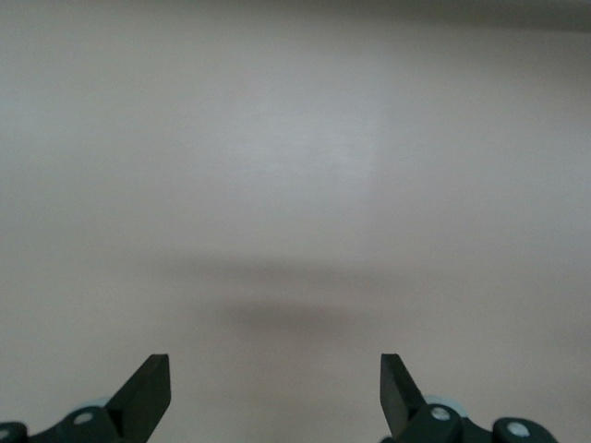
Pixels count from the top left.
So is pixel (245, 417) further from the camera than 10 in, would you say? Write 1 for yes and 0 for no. 1
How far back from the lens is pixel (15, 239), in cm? Close to 56.8 cm.
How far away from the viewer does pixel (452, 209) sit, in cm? Close to 55.4 cm.
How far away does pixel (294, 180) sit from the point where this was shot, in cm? Looks like 55.4 cm.
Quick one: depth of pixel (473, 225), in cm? Looks like 55.6 cm.
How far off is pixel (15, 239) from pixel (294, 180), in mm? I'd say 457 mm.
